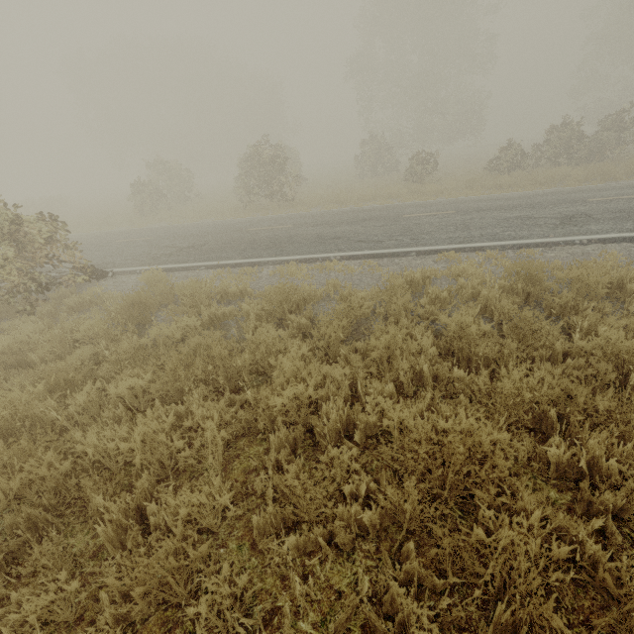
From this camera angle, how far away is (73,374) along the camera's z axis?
4.33 m

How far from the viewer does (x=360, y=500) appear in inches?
105

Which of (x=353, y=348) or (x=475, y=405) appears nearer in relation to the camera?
(x=475, y=405)

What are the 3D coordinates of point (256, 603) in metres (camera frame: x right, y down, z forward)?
(-0.45, 2.10, 2.32)

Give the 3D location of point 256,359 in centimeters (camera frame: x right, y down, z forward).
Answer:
(-86, 59, 447)

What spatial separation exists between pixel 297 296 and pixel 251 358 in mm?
1711

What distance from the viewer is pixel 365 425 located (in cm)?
348

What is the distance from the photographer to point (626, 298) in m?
4.91

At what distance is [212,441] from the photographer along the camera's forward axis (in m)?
3.31

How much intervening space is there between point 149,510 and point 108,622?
2.65 feet

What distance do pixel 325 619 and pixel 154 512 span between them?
1.69m

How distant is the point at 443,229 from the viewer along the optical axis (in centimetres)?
931

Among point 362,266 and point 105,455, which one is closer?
point 105,455

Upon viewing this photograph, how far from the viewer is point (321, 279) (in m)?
7.46

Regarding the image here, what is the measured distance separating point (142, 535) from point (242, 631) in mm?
1292

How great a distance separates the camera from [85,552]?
2.78m

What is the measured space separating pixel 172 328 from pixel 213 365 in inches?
50.9

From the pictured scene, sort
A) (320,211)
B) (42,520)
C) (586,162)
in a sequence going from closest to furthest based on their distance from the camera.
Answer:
1. (42,520)
2. (320,211)
3. (586,162)

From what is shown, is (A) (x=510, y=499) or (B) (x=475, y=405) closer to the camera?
(A) (x=510, y=499)

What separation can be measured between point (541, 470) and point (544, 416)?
1.87 ft

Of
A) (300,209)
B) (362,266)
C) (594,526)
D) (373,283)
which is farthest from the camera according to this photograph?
(300,209)
